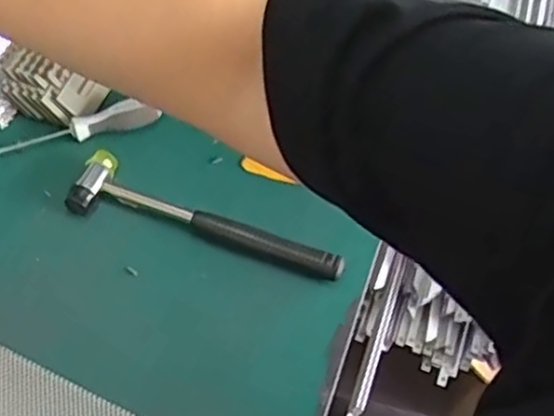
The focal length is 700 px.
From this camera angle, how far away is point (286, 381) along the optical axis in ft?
2.011

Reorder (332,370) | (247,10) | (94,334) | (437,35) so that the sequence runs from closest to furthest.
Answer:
(437,35) → (247,10) → (332,370) → (94,334)

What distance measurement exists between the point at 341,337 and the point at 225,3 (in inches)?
12.45

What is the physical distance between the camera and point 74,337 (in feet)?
1.987

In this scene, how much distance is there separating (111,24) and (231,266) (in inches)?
11.75

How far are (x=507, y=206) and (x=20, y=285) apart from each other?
446 mm

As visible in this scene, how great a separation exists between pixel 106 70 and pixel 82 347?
335 mm

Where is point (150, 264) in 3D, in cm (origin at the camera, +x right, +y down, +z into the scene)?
(-10.7, 4.8, 58.3)

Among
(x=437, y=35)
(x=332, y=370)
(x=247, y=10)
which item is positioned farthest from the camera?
(x=332, y=370)

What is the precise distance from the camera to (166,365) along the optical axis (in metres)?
0.614

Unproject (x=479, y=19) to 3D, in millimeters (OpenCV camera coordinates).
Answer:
(81, -76, 296)

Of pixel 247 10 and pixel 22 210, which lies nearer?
pixel 247 10

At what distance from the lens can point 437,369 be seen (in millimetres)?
812

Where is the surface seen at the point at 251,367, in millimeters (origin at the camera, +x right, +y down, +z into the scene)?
(-23, 140, 612)

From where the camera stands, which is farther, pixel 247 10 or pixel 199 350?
pixel 199 350

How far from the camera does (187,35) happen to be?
0.323 meters

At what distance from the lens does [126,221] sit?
23.60 inches

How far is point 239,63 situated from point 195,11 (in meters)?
0.033

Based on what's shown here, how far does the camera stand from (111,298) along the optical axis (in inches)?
23.37

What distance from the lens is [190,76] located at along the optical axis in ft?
1.092

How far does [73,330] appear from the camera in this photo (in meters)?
0.603

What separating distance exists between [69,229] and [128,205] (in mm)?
57
